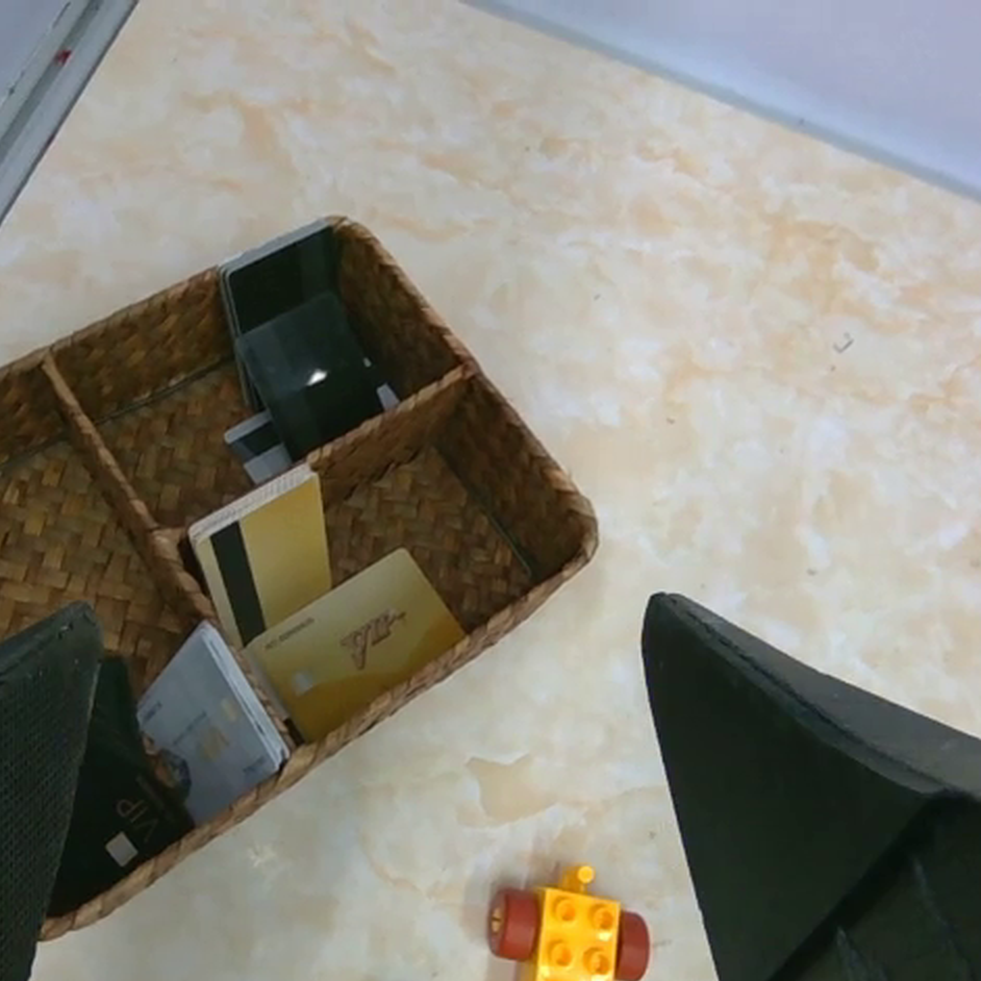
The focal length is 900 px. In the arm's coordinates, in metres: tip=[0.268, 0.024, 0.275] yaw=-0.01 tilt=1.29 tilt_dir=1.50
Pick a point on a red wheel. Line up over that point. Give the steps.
Red wheel: pixel (513, 927)
Where the gripper would land: (285, 762)
Gap right in the picture ~ 0.097 m
Gap up in the picture ~ -0.054 m
Picture right, in the arm's axes = (cos(yaw), sin(yaw)) = (cos(-0.01), sin(-0.01)) = (1.000, -0.010)
Picture up, in the arm's axes = (-sin(yaw), cos(yaw)) = (0.010, 1.000)
Move = gap right * picture right + gap up * picture up = 0.097 * (1.000, -0.010) + (-0.054) * (0.010, 1.000) = (0.096, -0.055) m
Goal = tip + move = (0.268, 0.024) + (0.096, -0.055) = (0.364, -0.031) m
Length of the move = sqrt(0.096**2 + (-0.055)**2) = 0.111 m
Lined up already (within 0.02 m)? 0.111 >= 0.02, so no
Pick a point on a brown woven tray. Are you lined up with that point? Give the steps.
Brown woven tray: pixel (3, 509)
Where the gripper would land: (285, 762)
Gap right in the picture ~ -0.125 m
Gap up in the picture ~ 0.118 m
Picture right, in the arm's axes = (cos(yaw), sin(yaw)) = (cos(-0.01), sin(-0.01)) = (1.000, -0.010)
Picture up, in the arm's axes = (-sin(yaw), cos(yaw)) = (0.010, 1.000)
Move = gap right * picture right + gap up * picture up = -0.125 * (1.000, -0.010) + 0.118 * (0.010, 1.000) = (-0.124, 0.119) m
Goal = tip + move = (0.268, 0.024) + (-0.124, 0.119) = (0.144, 0.143) m
Length of the move = sqrt((-0.124)**2 + 0.119**2) = 0.172 m
Lined up (within 0.02 m)? 0.172 >= 0.02, so no
